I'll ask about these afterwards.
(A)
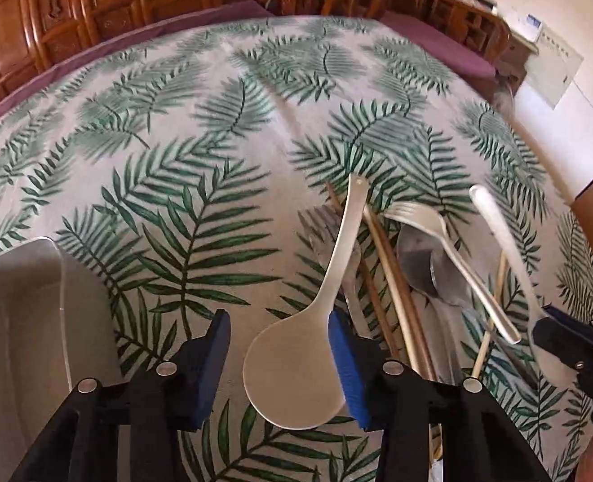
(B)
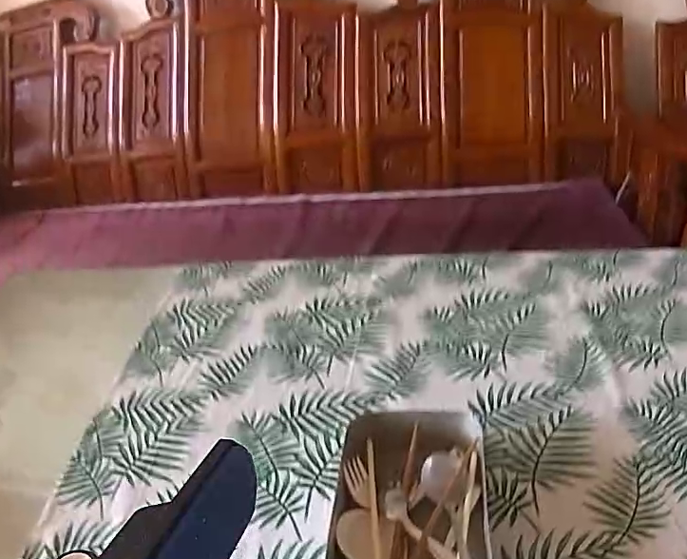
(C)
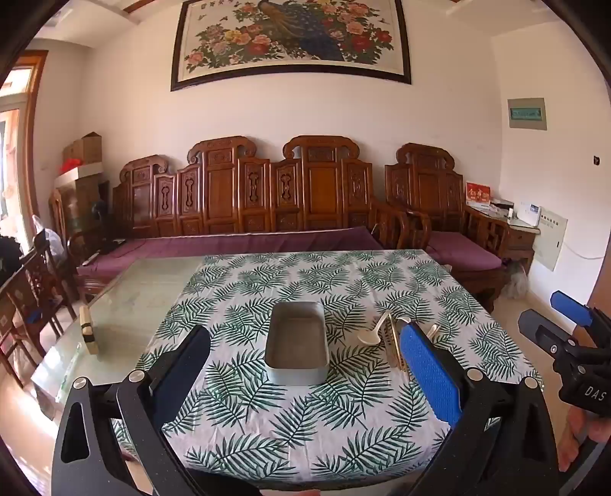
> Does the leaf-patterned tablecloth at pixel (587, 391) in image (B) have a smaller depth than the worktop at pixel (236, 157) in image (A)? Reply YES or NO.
NO
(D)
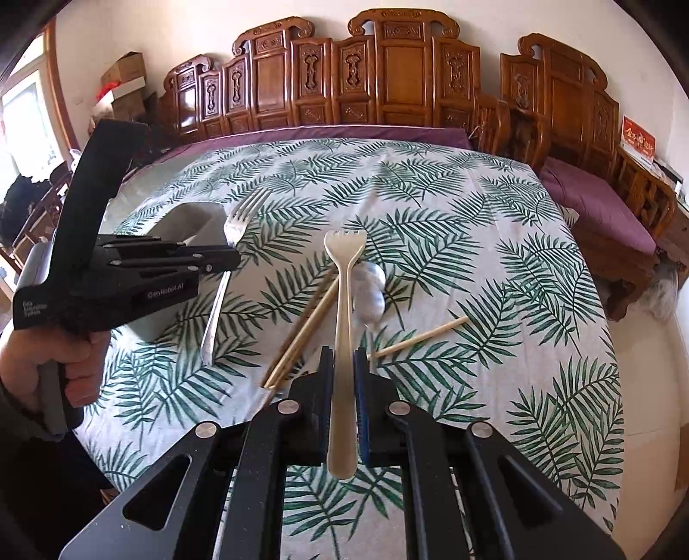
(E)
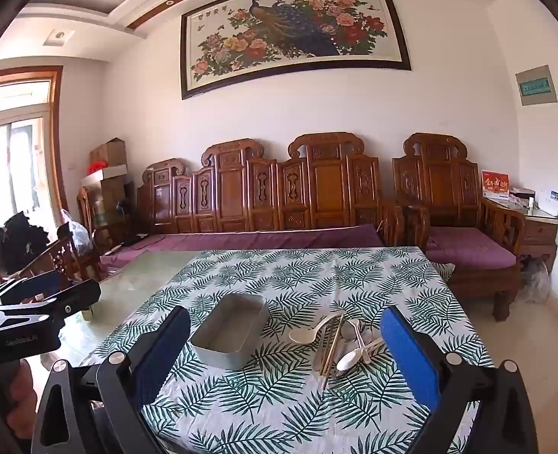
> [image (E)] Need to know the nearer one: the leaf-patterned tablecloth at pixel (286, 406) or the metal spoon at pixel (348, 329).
the leaf-patterned tablecloth
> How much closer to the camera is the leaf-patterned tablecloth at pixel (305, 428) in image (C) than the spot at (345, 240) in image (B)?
95.5 centimetres
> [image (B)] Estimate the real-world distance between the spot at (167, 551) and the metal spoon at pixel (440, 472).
43.2 centimetres
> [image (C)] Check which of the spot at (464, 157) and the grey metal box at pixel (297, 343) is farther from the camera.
the spot at (464, 157)
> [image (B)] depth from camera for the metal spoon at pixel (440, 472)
48.4 centimetres
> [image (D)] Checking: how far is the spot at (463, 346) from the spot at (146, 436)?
32.1 centimetres
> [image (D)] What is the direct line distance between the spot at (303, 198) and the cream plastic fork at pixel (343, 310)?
31.8 centimetres
